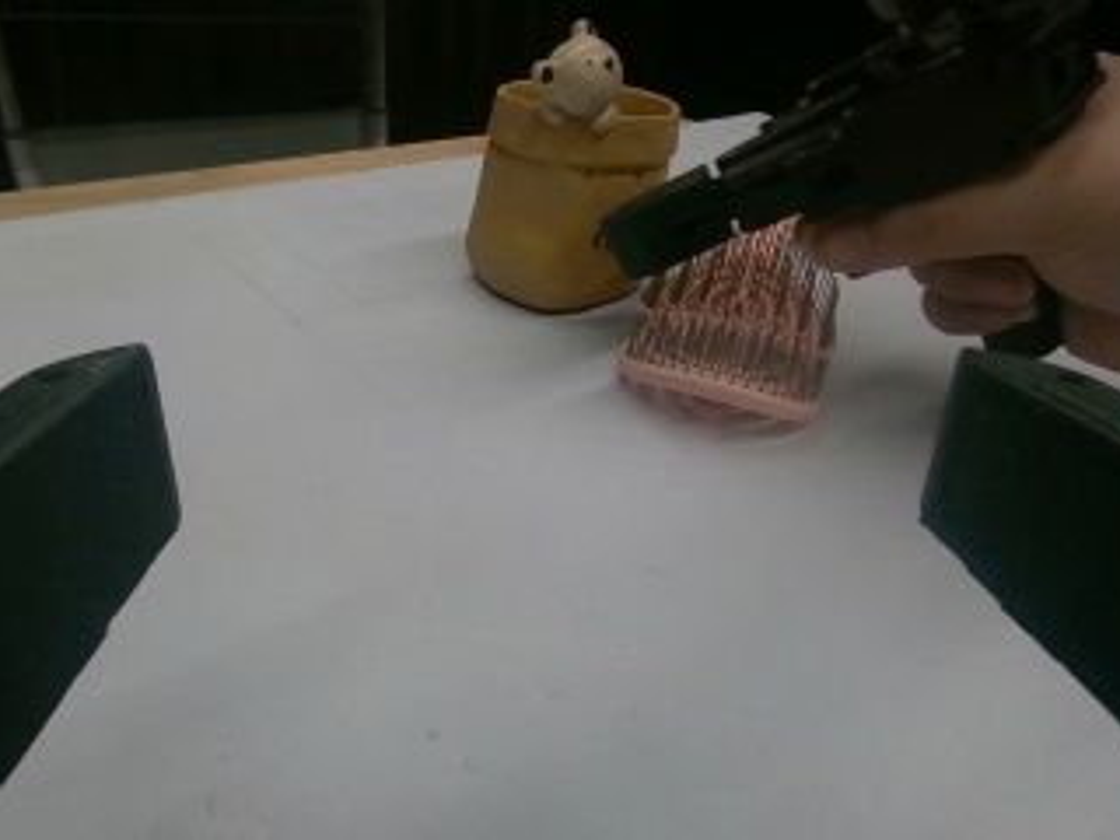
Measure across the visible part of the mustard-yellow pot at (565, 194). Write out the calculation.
Physical span ≈ 9.8 cm
Edges: (527, 305), (609, 48)
Span in the image = √((609 - 527)² + (305 - 48)²) = 270 px
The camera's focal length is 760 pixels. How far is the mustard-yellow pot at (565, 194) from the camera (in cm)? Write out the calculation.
Depth = focal length · physical span / span in the image = 760 · 9.8 / 270 = 27.6 cm
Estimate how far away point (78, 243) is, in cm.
32.8
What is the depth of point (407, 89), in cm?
189.8
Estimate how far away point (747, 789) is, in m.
0.149
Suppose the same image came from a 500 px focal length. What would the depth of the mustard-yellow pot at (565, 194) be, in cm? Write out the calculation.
Depth = focal length · physical span / span in the image = 500 · 9.8 / 270 = 18.1 cm
